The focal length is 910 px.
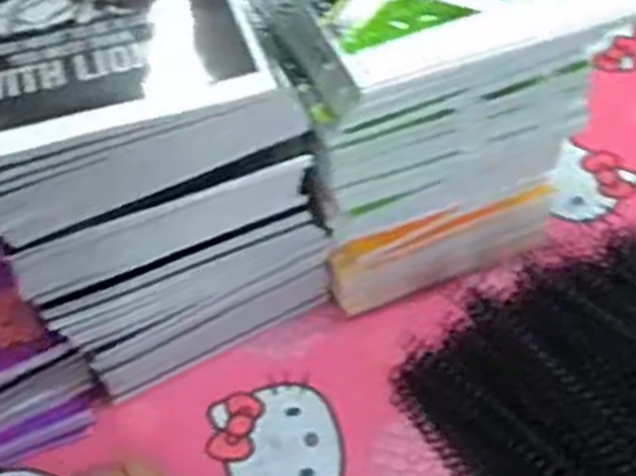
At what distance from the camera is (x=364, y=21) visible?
0.396m

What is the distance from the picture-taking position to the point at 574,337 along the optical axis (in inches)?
19.01

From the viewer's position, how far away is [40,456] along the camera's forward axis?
515 millimetres

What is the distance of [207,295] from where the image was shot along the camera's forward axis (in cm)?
50.1

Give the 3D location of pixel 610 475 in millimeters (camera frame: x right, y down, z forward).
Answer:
(144, 118, 459)

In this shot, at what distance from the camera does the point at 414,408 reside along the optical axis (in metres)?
0.524

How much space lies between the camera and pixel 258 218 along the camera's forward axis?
0.473 m

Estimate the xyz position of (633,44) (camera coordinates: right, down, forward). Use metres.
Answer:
(0.242, -0.150, 0.712)

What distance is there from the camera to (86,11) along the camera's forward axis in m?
0.403

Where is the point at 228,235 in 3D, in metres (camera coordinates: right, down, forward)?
(-0.047, -0.001, 0.470)

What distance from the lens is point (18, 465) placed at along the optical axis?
1.684 feet

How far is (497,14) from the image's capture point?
40.1 cm

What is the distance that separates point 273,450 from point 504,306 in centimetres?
15.3
